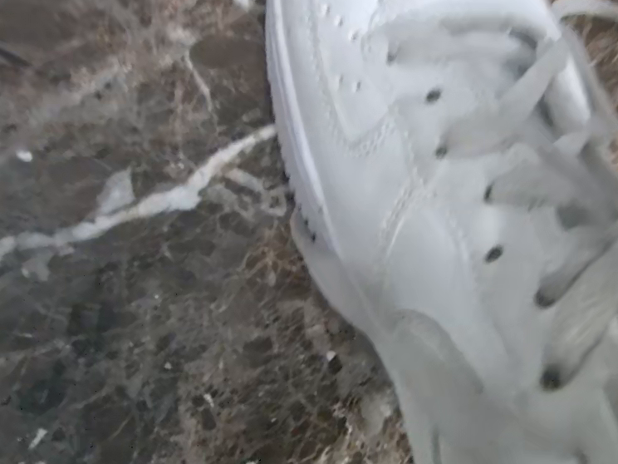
Q: Has the surface at column 389, row 32 got more than 30 cm of space between it and the camera?
A. No
B. Yes
A: A
Q: depth from camera for the surface at column 160, row 229
A. 8.7 cm
B. 18.5 cm
A: B
Q: Compute the depth of the surface at column 63, row 248 in camera coordinates.
A. 18.3 cm
B. 12.5 cm
A: A
Q: Camera-to-surface at column 31, row 406 range?
A. 17.3 cm
B. 8.3 cm
C. 36.1 cm
A: A
Q: How far back from the lens is the surface at column 184, row 87?
A. 9.2 cm
B. 19.6 cm
C. 41.9 cm
A: B
Q: distance from camera to the surface at column 295, row 114?
A. 16.8 cm
B. 34.3 cm
A: A
Q: Could you check if the surface at column 369, row 362 is closer to the camera than 8.2 cm?
A. No
B. Yes
A: A
Q: What's the spatial distance between the surface at column 389, row 32 and the surface at column 184, row 87?
A. 6.9 cm
B. 13.4 cm
A: A
